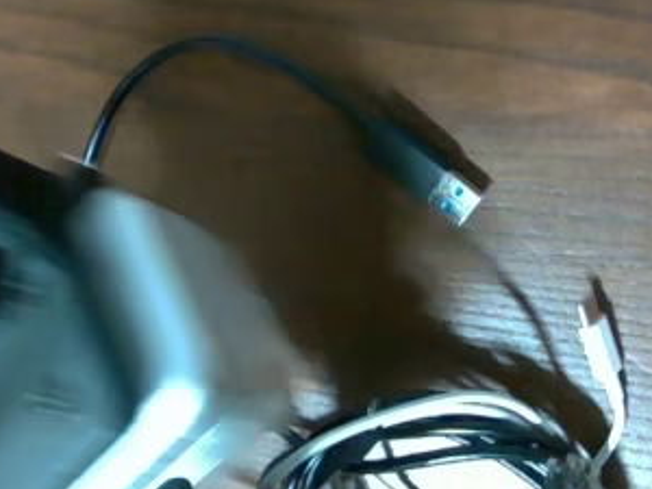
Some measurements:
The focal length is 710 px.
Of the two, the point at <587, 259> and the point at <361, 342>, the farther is the point at <361, 342>.
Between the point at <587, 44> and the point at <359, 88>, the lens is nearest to the point at <587, 44>.
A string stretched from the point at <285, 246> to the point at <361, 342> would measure 0.041 m.
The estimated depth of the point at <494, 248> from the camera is 0.210 m.
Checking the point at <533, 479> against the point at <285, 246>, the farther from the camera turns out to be the point at <285, 246>.
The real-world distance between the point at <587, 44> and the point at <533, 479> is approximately 0.125 m.
